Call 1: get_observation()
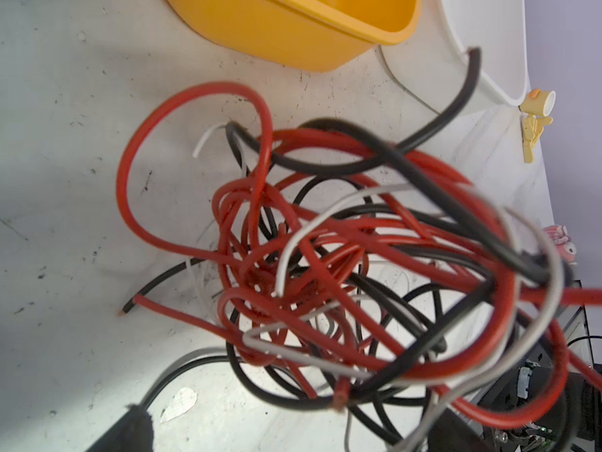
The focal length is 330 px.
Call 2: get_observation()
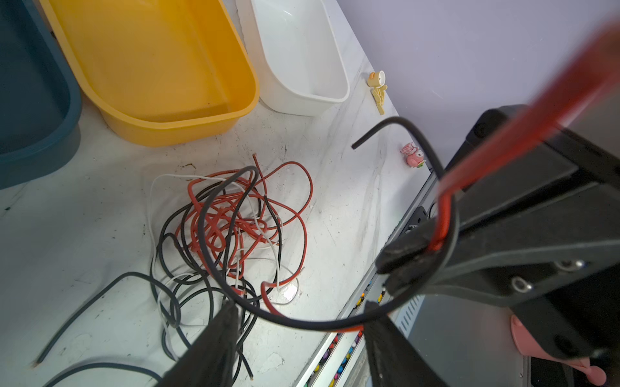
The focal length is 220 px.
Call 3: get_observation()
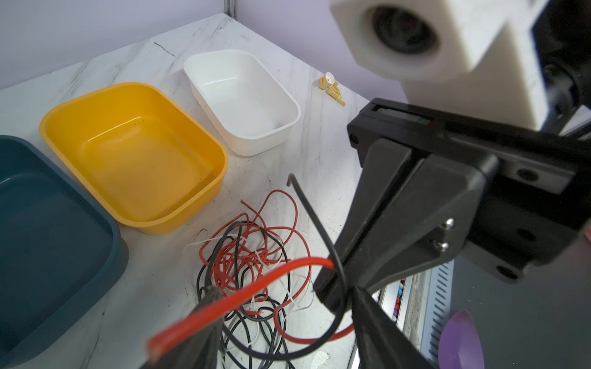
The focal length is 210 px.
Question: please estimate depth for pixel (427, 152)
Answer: roughly 9.2cm

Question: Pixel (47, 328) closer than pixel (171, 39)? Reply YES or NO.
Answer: YES

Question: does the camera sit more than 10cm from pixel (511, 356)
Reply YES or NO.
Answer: YES

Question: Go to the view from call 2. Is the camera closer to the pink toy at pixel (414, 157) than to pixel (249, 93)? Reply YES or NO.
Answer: NO

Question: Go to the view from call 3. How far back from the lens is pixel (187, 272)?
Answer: roughly 29.0cm

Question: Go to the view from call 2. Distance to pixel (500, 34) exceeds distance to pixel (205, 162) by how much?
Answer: roughly 20.0cm

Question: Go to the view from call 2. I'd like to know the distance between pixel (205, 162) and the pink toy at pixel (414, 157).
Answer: roughly 46.6cm

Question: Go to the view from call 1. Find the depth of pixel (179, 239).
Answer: roughly 16.9cm

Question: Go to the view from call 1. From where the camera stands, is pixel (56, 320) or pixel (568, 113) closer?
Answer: pixel (56, 320)

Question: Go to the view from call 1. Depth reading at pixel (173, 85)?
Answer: roughly 17.7cm

